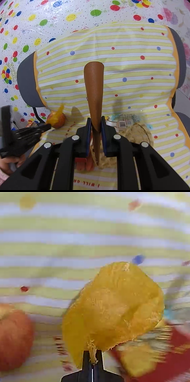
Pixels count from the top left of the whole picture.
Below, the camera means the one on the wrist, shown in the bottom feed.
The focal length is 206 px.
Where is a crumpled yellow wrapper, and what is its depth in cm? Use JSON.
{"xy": [112, 310], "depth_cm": 13.2}
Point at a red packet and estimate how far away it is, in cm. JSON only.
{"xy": [189, 380], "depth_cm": 16.8}
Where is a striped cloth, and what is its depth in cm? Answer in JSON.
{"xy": [89, 219], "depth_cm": 19.3}
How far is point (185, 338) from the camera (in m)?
0.216
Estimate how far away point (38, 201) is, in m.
0.170
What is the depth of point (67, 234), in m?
0.196
